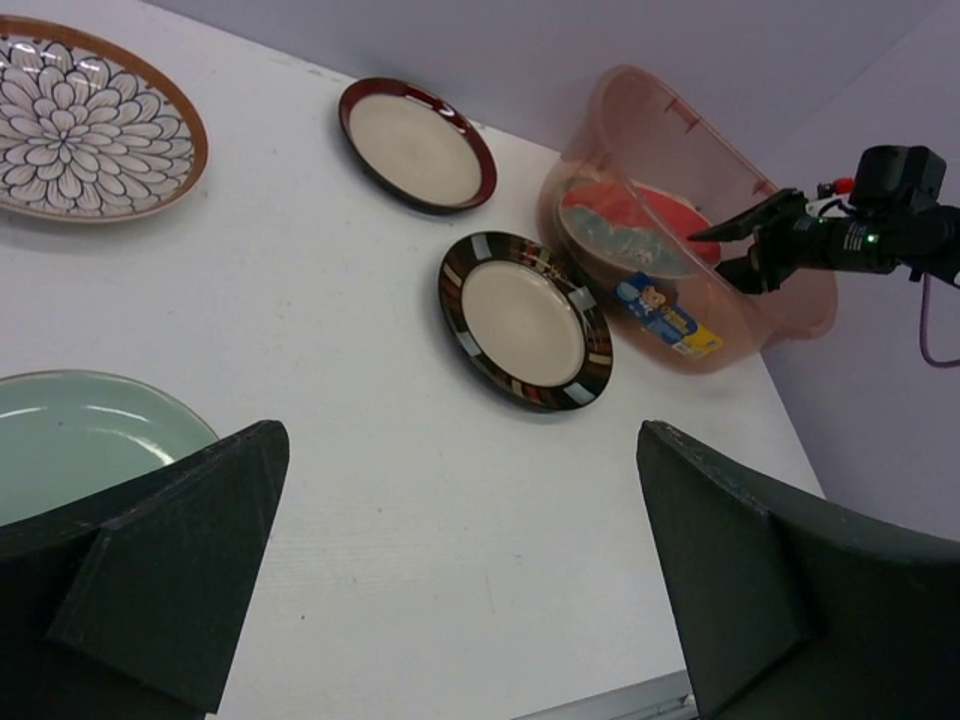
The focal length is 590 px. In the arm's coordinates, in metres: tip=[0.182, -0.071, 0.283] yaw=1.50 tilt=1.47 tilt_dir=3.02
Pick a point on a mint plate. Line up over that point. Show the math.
Mint plate: at (74, 435)
Going straight down, the gripper lands at: (238, 617)
Error right in the picture ≈ -0.123 m
Error up in the picture ≈ 0.095 m
Picture right, in the arm's axes = (cos(yaw), sin(yaw)) = (cos(1.50), sin(1.50)) = (0.071, 0.997)
Picture up, in the arm's axes = (-sin(yaw), cos(yaw)) = (-0.997, 0.071)
Move = error right × picture right + error up × picture up = -0.123 × (0.071, 0.997) + 0.095 × (-0.997, 0.071) = (-0.103, -0.116) m
New position = tip + move = (0.182, -0.071) + (-0.103, -0.116) = (0.079, -0.187) m
Distance to move = √((-0.103)² + (-0.116)²) = 0.155 m
Lined up before moving (within 0.02 m)? 0.155 ≥ 0.02, so no
